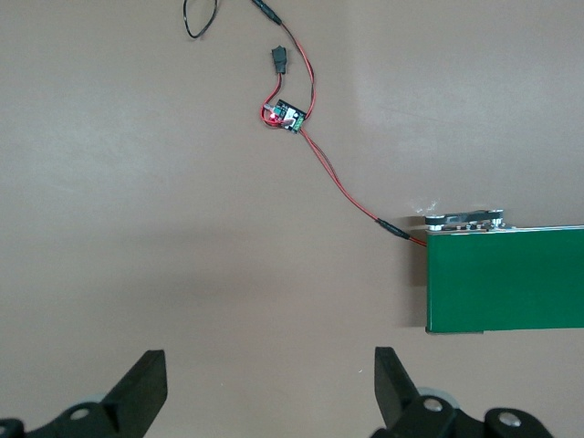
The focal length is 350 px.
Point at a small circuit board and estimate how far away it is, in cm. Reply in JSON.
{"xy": [286, 113], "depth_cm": 54.4}
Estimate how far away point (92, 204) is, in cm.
59.4
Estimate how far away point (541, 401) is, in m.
0.607
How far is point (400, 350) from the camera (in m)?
0.606
